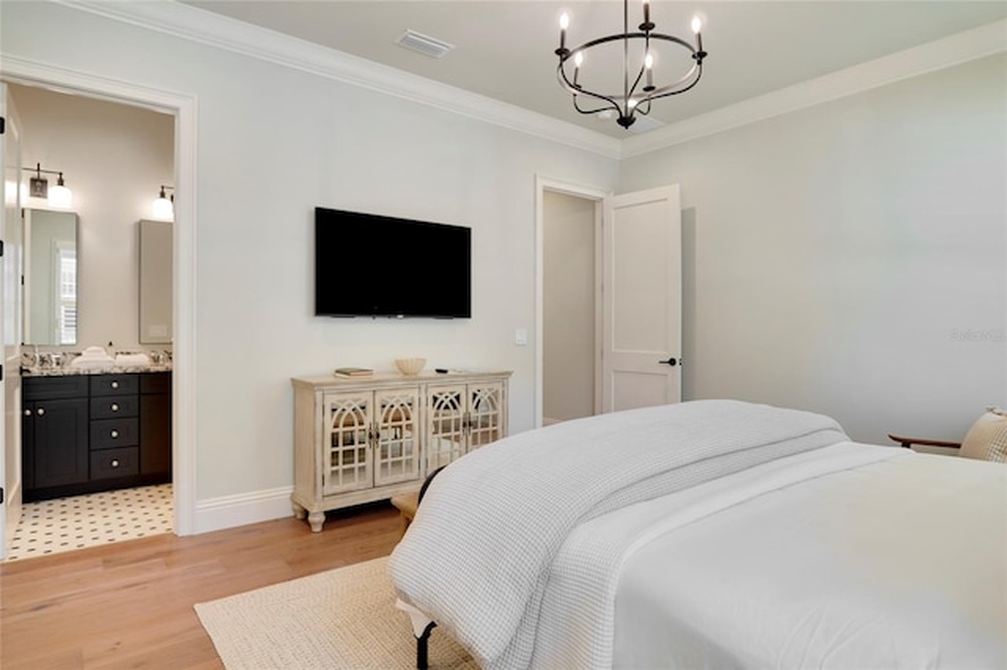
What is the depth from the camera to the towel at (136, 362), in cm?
397.3
